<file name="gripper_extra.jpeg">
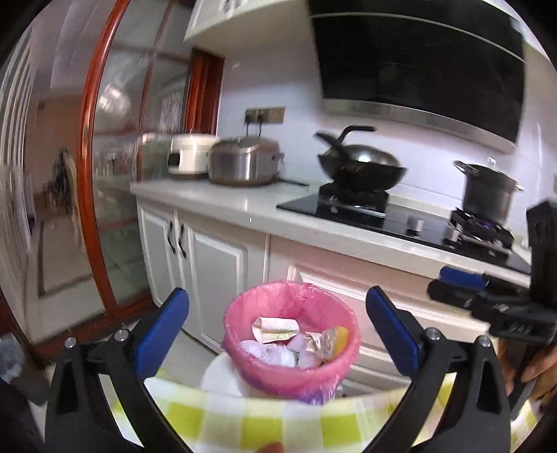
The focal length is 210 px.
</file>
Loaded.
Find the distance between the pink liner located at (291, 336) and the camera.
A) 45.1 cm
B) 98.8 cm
A)
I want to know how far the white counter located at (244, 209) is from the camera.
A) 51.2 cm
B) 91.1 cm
A)
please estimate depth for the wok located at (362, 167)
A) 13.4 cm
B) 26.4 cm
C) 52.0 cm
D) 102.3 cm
C)
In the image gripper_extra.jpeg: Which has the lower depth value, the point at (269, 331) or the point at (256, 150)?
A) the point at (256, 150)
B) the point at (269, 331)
B)
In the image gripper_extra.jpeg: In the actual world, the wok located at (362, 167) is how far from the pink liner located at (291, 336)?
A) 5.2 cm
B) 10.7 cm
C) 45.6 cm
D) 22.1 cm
C)
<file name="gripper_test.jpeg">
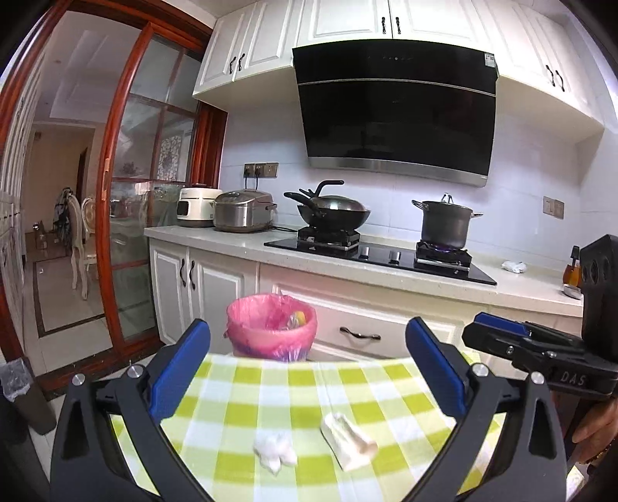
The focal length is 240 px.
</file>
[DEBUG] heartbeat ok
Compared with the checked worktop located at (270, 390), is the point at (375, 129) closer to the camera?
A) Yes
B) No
B)
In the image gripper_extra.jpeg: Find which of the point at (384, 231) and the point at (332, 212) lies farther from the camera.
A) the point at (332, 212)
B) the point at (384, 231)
A)
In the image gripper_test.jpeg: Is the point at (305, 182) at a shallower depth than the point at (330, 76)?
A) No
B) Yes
A)
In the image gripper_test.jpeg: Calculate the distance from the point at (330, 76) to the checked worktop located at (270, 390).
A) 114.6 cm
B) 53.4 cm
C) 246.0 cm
A)
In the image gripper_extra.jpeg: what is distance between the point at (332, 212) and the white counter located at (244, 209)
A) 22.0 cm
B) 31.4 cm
A)
